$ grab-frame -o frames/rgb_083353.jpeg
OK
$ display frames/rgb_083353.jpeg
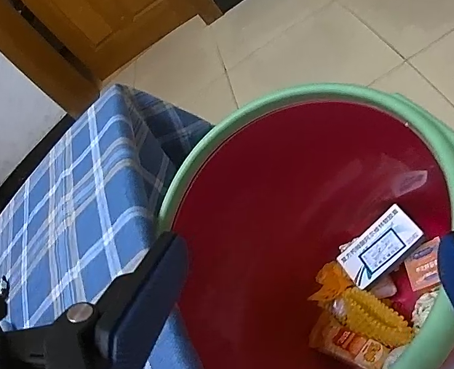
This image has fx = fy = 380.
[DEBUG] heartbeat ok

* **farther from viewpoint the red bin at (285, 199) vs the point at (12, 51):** the point at (12, 51)
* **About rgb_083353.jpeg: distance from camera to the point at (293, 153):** 1 ft
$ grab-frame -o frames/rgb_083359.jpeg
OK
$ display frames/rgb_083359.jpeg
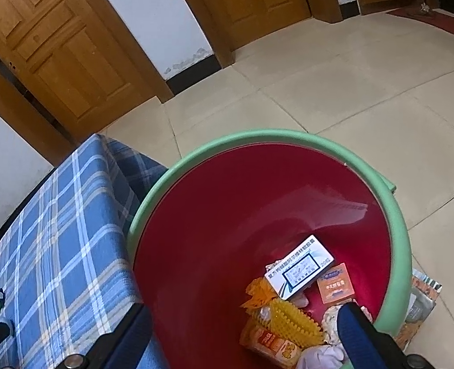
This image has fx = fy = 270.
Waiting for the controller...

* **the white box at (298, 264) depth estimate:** 1 ft
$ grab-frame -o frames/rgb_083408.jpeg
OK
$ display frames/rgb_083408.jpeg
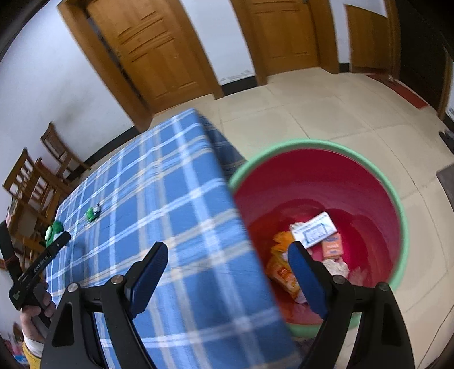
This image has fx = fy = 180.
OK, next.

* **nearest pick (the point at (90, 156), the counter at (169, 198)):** the counter at (169, 198)
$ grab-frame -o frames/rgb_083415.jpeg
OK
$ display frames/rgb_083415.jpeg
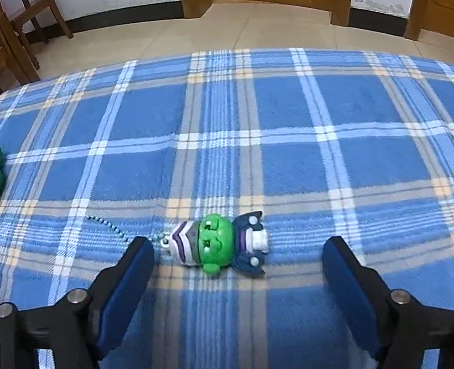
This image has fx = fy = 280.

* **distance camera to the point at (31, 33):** 6 ft
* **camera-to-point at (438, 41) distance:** 4 ft
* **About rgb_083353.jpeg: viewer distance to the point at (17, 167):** 7 ft
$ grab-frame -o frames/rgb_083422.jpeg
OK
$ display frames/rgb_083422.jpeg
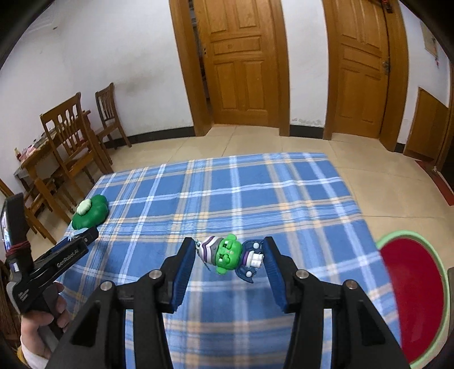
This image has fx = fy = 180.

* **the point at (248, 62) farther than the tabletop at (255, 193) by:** 4 ft
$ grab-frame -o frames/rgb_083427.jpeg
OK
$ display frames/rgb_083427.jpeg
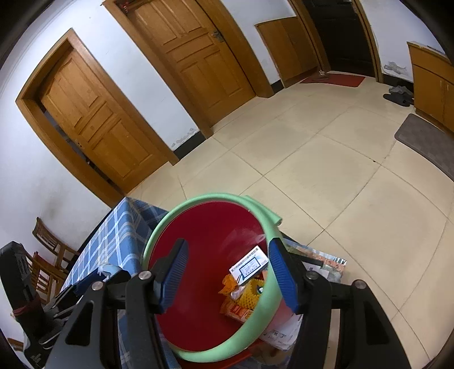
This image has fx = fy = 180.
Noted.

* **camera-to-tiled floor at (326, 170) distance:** 3 ft
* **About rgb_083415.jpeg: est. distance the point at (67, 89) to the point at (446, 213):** 1 ft
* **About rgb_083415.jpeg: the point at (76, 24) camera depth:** 5 ft
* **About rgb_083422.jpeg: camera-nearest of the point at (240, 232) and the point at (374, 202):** the point at (240, 232)
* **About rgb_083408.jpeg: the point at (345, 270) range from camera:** 1 ft
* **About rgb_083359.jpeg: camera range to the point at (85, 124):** 6 ft
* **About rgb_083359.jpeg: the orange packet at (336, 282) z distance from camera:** 1 ft
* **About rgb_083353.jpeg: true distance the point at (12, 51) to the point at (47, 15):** 1 ft
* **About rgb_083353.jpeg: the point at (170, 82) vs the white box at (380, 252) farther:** the point at (170, 82)
